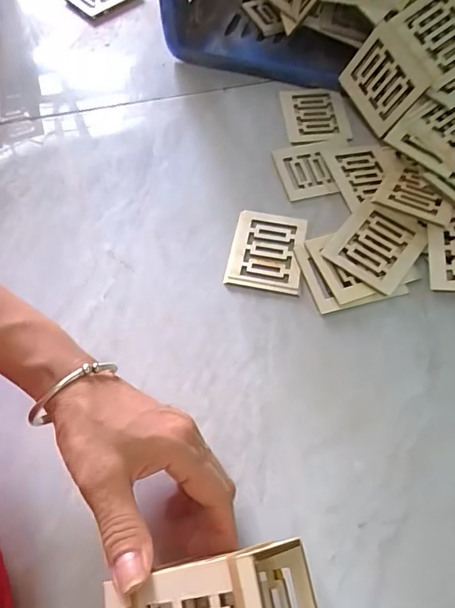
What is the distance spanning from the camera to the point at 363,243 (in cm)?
40.2

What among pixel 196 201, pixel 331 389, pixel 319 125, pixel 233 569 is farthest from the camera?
pixel 319 125

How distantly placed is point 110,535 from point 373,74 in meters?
0.45

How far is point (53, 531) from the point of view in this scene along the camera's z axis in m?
0.30

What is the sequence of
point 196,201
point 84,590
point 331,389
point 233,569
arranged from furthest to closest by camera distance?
point 196,201, point 331,389, point 84,590, point 233,569

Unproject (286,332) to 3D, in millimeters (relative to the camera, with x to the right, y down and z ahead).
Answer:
(48, 23, 375)

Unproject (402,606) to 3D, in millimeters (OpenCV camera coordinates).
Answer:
(107, 185, 283)

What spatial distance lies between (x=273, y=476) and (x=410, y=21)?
0.42m

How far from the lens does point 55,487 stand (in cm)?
31.3

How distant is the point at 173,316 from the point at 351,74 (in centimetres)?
30.8

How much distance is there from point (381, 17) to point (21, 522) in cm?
51.8

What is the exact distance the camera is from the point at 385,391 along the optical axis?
0.35 metres

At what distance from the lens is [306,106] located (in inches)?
19.63

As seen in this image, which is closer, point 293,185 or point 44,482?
point 44,482

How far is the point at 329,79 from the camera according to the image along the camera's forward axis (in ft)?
1.64

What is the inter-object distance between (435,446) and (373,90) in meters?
0.34

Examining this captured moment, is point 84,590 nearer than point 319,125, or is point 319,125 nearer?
point 84,590

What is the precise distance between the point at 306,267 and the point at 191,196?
13.3 cm

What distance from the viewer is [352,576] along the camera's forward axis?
29.4 centimetres

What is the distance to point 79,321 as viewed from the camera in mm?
378

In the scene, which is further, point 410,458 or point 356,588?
point 410,458

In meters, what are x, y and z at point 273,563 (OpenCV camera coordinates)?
(0.025, 0.141, 0.252)

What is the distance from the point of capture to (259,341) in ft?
1.22
